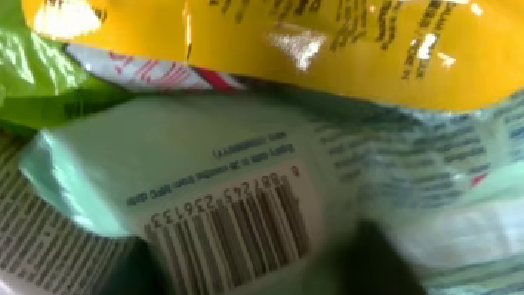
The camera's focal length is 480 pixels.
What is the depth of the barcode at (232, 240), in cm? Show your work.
True size ≈ 1.4 cm
Edge pixels: (215, 194), (248, 282)
Apparent size = √((248 − 215)² + (282 − 194)²) = 94 px
Distance from the camera = focal length × true size / apparent size = 480 × 1.4 / 94 = 7.1 cm
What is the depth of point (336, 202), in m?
0.08
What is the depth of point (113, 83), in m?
0.08
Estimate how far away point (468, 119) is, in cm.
9.3
